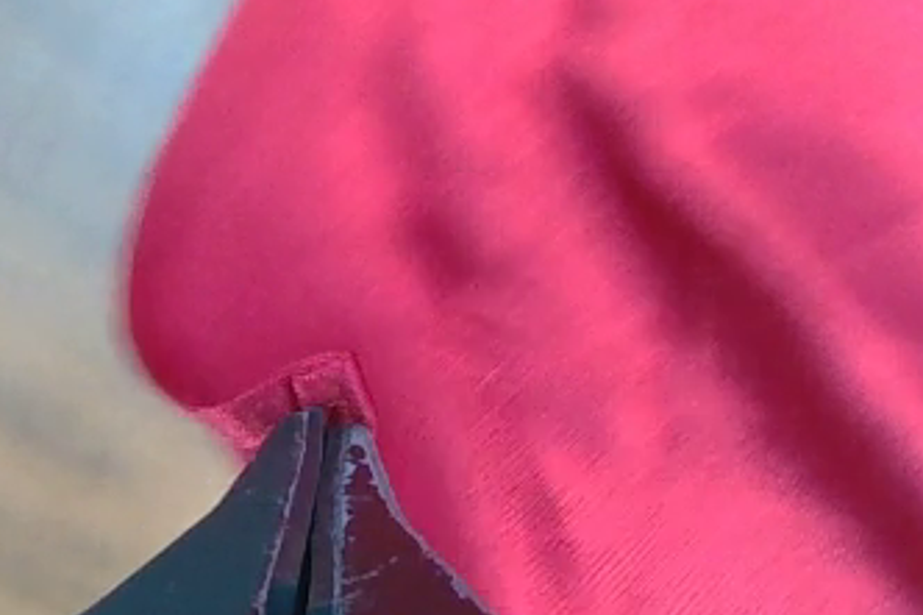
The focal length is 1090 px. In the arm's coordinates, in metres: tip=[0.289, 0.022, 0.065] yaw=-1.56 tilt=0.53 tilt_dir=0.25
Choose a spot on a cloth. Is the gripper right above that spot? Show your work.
Cloth: at (715, 129)
Where the gripper would land: (377, 308)
Error right in the picture ≈ 0.056 m
Error up in the picture ≈ 0.035 m
Picture right, in the arm's axes = (cos(yaw), sin(yaw)) = (cos(-1.56), sin(-1.56)) = (0.011, -1.000)
Picture up, in the arm's axes = (-sin(yaw), cos(yaw)) = (1.000, 0.011)
Move = error right * picture right + error up * picture up = 0.056 * (0.011, -1.000) + 0.035 * (1.000, 0.011) = (0.036, -0.056) m
New position = tip + move = (0.289, 0.022) + (0.036, -0.056) = (0.325, -0.034) m
Distance to move = sqrt(0.036^2 + (-0.056)^2) = 0.067 m
Lined up (within 0.02 m)? 0.067 >= 0.02, so no
